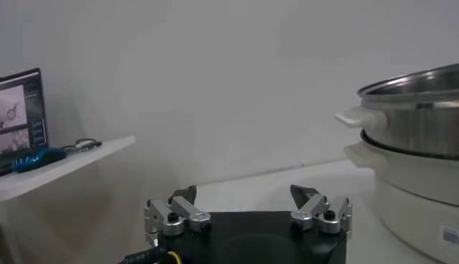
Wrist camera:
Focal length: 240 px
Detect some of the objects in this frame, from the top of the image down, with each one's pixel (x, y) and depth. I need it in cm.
- black cable: [92, 143], 59.1 cm
- blue computer mouse: [41, 157], 45.6 cm

